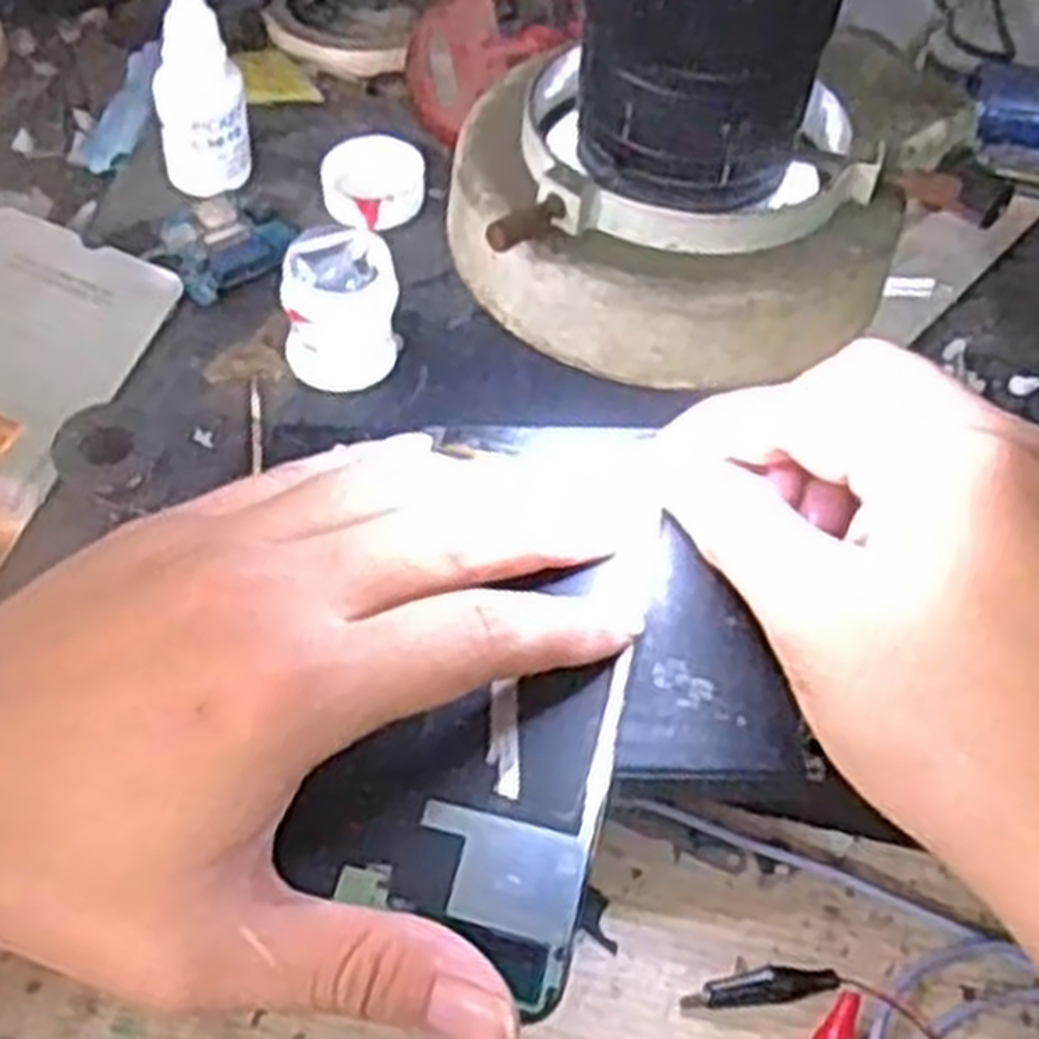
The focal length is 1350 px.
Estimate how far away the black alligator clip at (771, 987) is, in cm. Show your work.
Opposite edges: (682, 997), (843, 982)
True size ≈ 3.9 cm
Size in the image = √((843 − 682)² + (997 − 982)²) = 162 px
Distance = focal length × true size / size in the image = 1350 × 3.9 / 162 = 32.5 cm
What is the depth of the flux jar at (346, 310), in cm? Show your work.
Opposite edges: (336, 225), (336, 394)
True size ≈ 5.2 cm
Size in the image = 394 − 225 = 169 px
Distance = focal length × true size / size in the image = 1350 × 5.2 / 169 = 41.5 cm
